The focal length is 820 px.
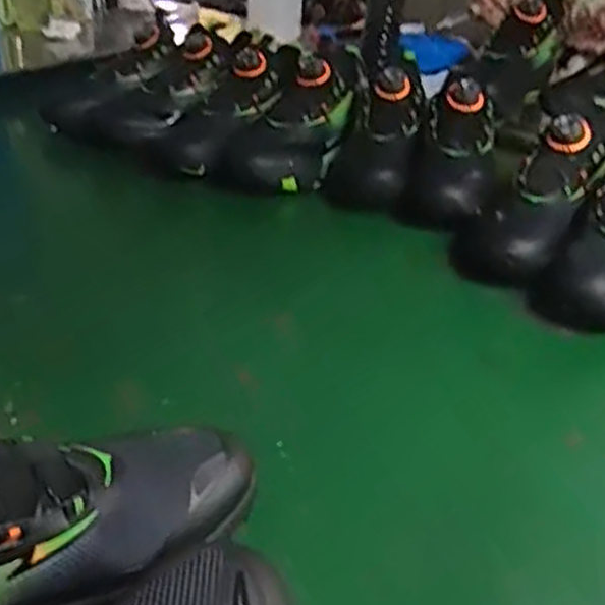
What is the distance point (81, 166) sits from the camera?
112.4 centimetres

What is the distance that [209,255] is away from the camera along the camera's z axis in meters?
1.002

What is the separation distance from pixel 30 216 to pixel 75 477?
2.735 feet

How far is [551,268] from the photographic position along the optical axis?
752 mm

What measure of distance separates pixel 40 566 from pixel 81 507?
1.20 inches

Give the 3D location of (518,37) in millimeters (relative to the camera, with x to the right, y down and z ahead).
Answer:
(311, -382, 1192)

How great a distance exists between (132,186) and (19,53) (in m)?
0.624

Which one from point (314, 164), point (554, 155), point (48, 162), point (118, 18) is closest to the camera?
point (554, 155)

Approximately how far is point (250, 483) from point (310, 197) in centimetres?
57.5

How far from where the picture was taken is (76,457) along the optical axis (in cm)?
38.7

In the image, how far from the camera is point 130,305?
108.0 centimetres

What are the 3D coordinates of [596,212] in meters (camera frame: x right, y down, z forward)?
(0.275, -0.084, 0.775)

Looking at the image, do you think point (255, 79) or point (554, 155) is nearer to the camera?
point (554, 155)

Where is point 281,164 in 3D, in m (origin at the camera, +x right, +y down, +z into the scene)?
(-0.025, -0.160, 0.952)

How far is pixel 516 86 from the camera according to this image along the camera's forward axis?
1.162 meters

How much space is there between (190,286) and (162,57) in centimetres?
34.1

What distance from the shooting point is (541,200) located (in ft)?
2.643

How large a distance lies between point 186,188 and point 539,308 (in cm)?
45.3

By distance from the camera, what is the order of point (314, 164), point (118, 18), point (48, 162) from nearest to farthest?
point (314, 164)
point (48, 162)
point (118, 18)

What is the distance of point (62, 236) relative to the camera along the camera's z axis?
113.7 centimetres

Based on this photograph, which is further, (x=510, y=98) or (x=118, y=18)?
(x=118, y=18)

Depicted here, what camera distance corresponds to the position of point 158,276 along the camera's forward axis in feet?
3.548

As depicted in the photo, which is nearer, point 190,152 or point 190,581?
point 190,581
